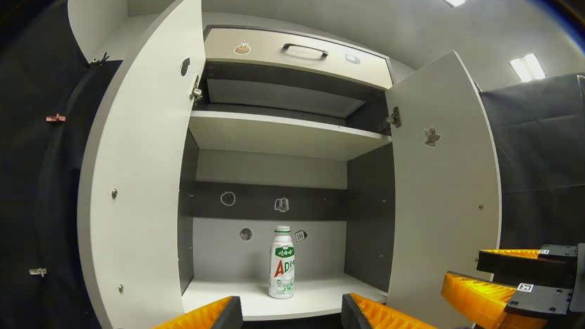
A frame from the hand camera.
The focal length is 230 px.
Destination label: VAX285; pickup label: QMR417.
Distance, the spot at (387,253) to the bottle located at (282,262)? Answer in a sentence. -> Going straight from the spot at (387,253) to the bottle located at (282,262) covers 26.6 centimeters.
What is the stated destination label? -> The destination label is VAX285.
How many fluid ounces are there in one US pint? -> 16 US fluid ounces
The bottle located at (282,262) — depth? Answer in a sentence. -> The estimated depth of the bottle located at (282,262) from the camera is 46.7 centimeters.
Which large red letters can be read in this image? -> The letters "AD"
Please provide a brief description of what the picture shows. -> The picture shows an open white and grey cabinet containing a single white and green bottle on its lower shelf, viewed from behind black and orange gripper parts.
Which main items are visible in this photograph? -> Open cabinet, bottle, orange-and-black gripper parts, dark sheeting
